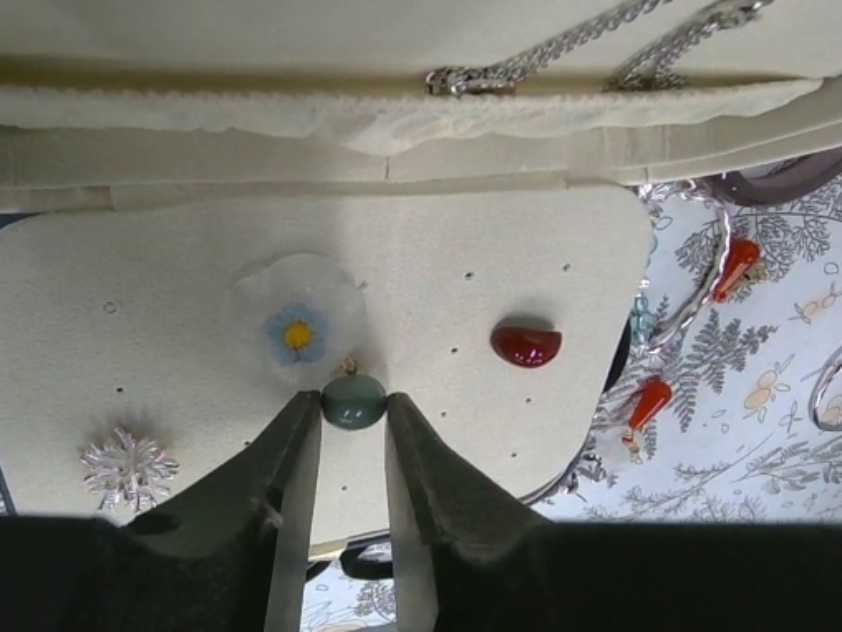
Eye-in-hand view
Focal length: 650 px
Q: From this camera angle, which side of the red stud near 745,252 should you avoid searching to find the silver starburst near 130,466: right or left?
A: right
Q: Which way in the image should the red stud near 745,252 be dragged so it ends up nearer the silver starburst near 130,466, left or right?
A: left
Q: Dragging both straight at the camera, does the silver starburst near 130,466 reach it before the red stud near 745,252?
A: yes
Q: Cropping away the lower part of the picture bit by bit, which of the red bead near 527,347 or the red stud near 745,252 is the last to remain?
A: the red stud
